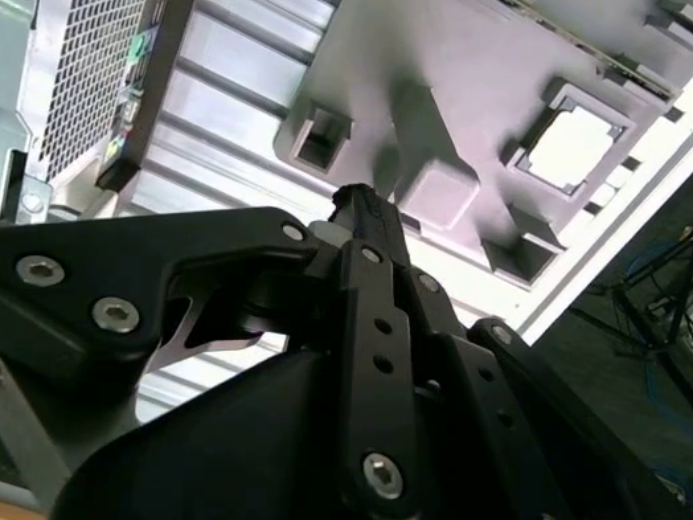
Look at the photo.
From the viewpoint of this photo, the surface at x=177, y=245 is 95 millimetres away.
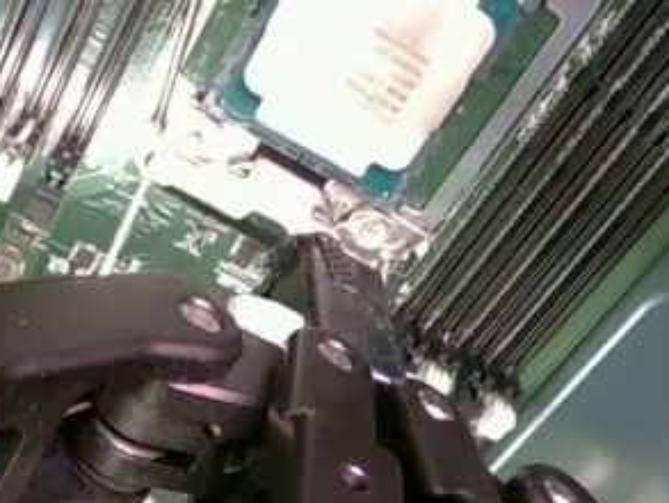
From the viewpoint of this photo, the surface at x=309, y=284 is 155 millimetres away.
